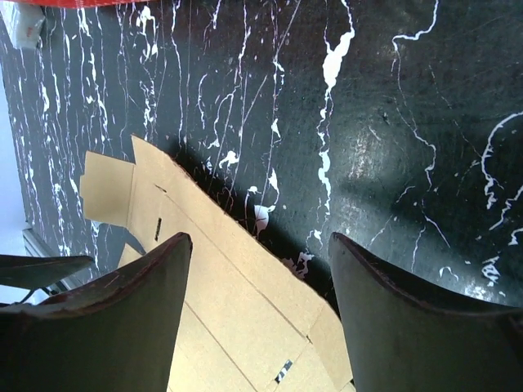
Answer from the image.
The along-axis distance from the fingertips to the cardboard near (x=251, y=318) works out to 0.4 in.
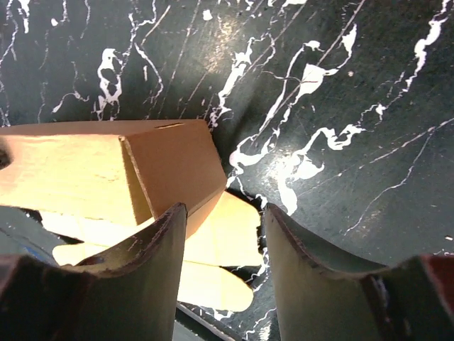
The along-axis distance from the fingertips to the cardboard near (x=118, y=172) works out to 0.4 in.
